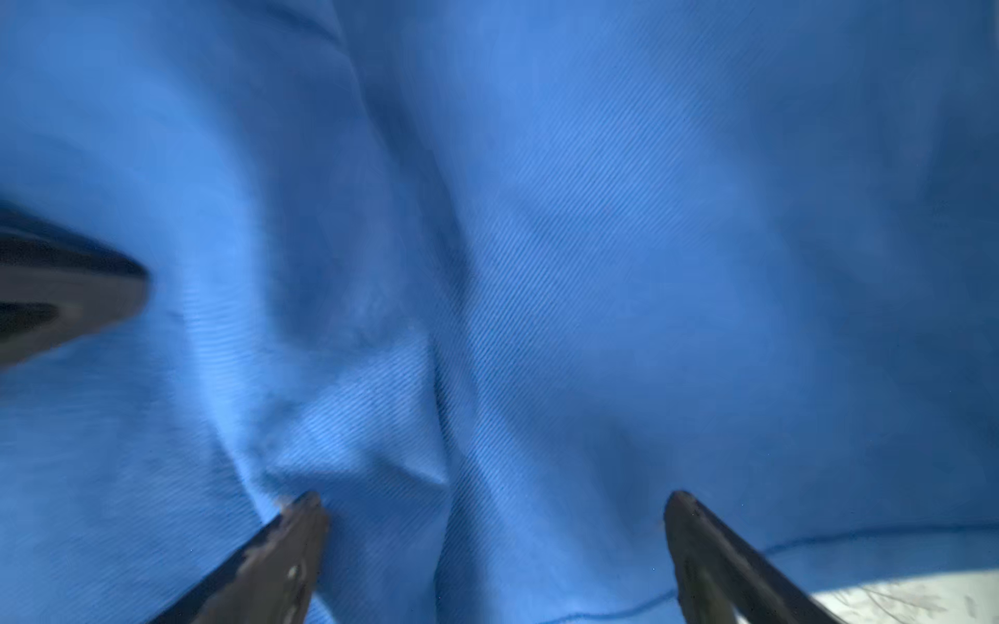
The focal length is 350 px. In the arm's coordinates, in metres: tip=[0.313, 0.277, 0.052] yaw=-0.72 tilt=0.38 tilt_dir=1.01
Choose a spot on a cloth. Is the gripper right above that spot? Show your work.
Cloth: at (556, 258)
Spot straight below the gripper: (498, 485)
Gap right in the image ≈ 0.016 m
Gap up in the image ≈ 0.065 m
Image right, in the arm's axes = (cos(yaw), sin(yaw)) = (cos(-0.72), sin(-0.72)) = (0.752, -0.659)
Image up, in the arm's axes = (-sin(yaw), cos(yaw)) = (0.659, 0.752)
Move = gap right × image right + gap up × image up = 0.016 × (0.752, -0.659) + 0.065 × (0.659, 0.752) = (0.055, 0.038) m
Target = tip + move = (0.313, 0.277) + (0.055, 0.038) = (0.368, 0.315) m
Length of the move = √(0.055² + 0.038²) = 0.067 m
Lined up (within 0.02 m)? 0.067 ≥ 0.02, so no
